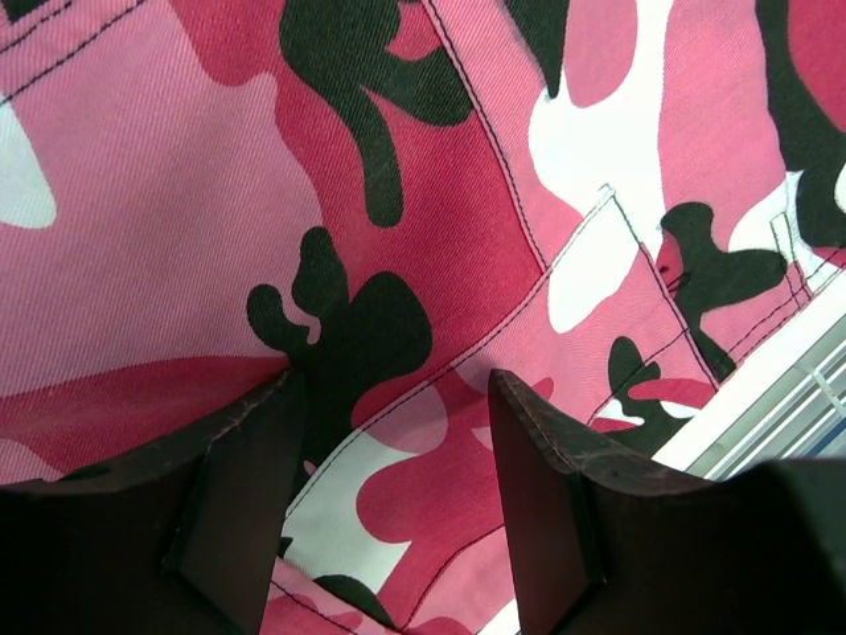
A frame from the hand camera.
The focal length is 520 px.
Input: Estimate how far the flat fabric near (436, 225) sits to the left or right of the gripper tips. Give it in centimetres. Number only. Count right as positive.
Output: 1.1
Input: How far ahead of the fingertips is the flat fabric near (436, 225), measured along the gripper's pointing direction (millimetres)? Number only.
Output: 21
